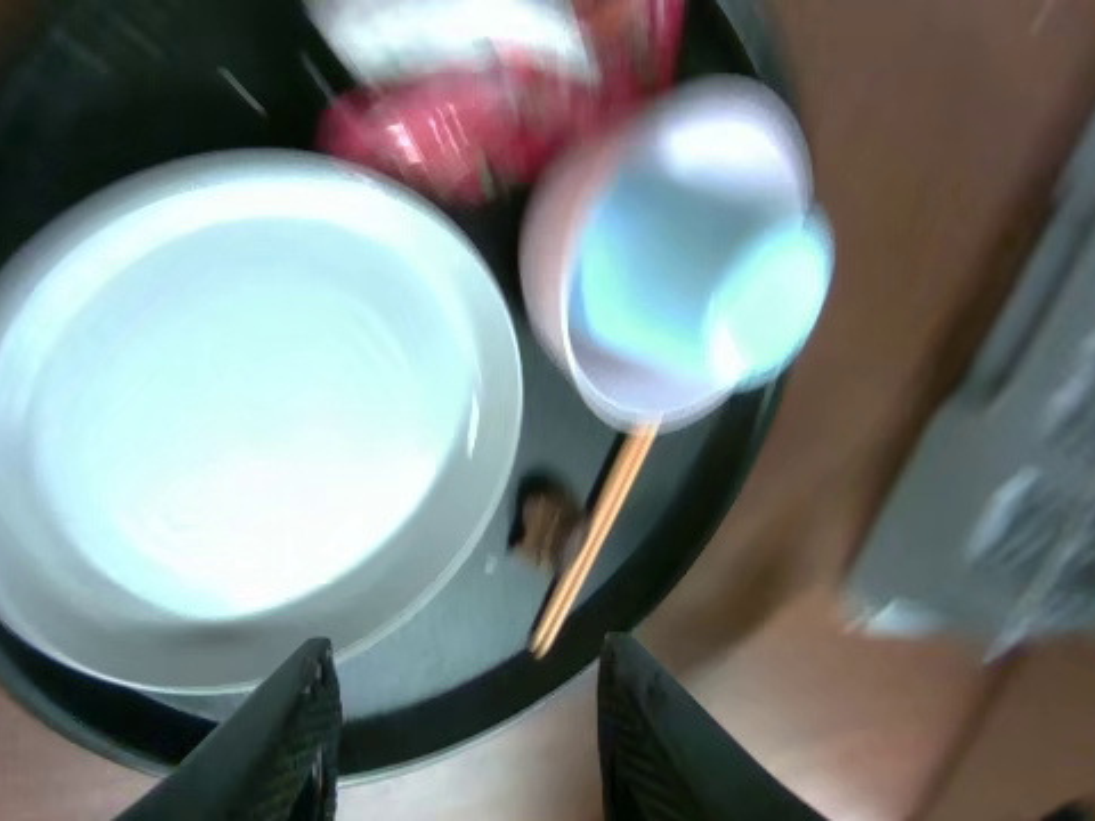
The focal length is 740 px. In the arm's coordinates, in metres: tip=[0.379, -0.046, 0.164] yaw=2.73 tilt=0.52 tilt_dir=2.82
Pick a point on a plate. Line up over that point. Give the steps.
Plate: at (226, 413)
Spot straight below the gripper: (204, 332)
Gap right in the image ≈ 0.003 m
Gap up in the image ≈ -0.029 m
Image right, in the arm's axes = (cos(yaw), sin(yaw)) = (cos(2.73), sin(2.73)) = (-0.916, 0.400)
Image up, in the arm's axes = (-sin(yaw), cos(yaw)) = (-0.400, -0.916)
Move = gap right * image right + gap up * image up = 0.003 * (-0.916, 0.400) + (-0.029) * (-0.400, -0.916) = (0.009, 0.028) m
New position = tip + move = (0.379, -0.046) + (0.009, 0.028) = (0.388, -0.018) m
Length of the move = sqrt(0.009^2 + 0.028^2) = 0.029 m
Lined up to begin with (within 0.02 m)? 0.029 >= 0.02, so no
